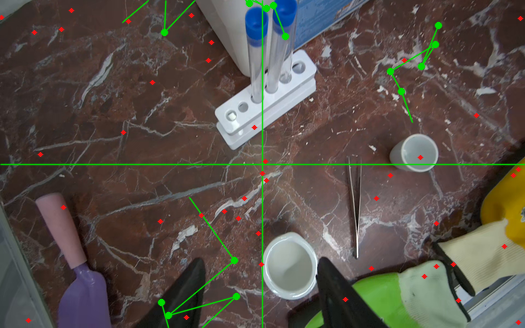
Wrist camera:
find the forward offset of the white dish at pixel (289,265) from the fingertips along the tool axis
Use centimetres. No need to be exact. 11
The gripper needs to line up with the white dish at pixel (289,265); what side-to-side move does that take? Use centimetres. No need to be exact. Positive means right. +4
